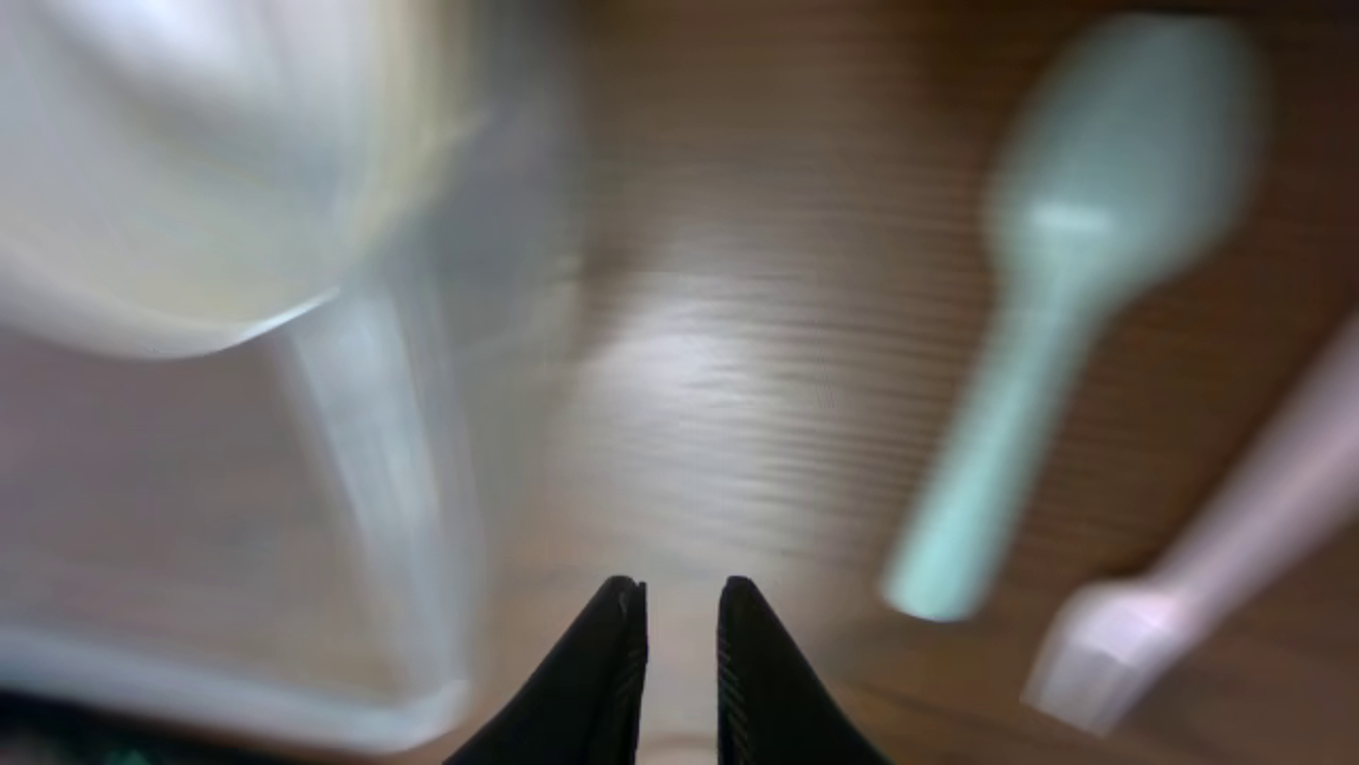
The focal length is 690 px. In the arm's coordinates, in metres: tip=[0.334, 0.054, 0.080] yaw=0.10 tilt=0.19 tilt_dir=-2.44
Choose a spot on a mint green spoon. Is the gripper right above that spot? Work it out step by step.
Mint green spoon: pixel (1130, 162)
Spot straight below the gripper: (733, 331)
Error right in the picture ≈ 0.077 m
Error up in the picture ≈ 0.046 m
Picture right, in the arm's axes = (cos(yaw), sin(yaw)) = (cos(0.10), sin(0.10)) = (0.995, 0.100)
Picture up, in the arm's axes = (-sin(yaw), cos(yaw)) = (-0.100, 0.995)
Move = error right × picture right + error up × picture up = 0.077 × (0.995, 0.100) + 0.046 × (-0.100, 0.995) = (0.072, 0.053) m
New position = tip + move = (0.334, 0.054) + (0.072, 0.053) = (0.406, 0.107) m
Distance to move = √(0.072² + 0.053²) = 0.089 m
Lined up (within 0.02 m)? 0.089 ≥ 0.02, so no
